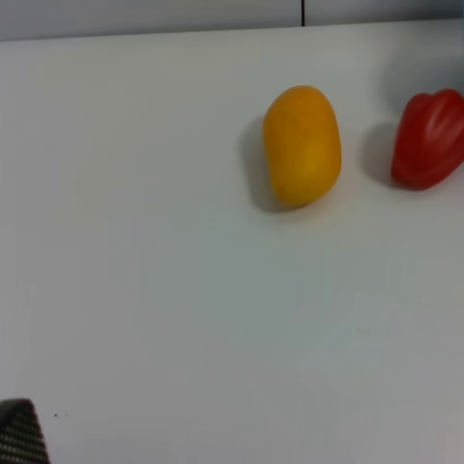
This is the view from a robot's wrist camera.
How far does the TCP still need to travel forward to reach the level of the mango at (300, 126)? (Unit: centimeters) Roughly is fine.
Close to 30cm.
